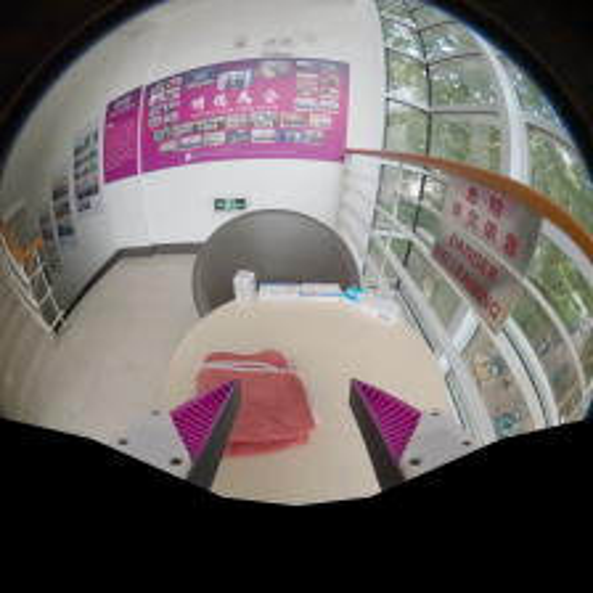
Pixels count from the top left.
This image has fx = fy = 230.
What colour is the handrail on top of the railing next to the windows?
Orange-brown

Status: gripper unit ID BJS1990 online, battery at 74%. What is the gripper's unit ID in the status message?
BJS1990

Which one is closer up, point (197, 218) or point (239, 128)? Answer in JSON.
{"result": "point (239, 128)"}

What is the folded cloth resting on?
The folded cloth is resting on the pale table.

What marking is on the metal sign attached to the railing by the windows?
It has red Chinese characters and an English warning about danger and leaning.

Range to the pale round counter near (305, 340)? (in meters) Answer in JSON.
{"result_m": 0.51}

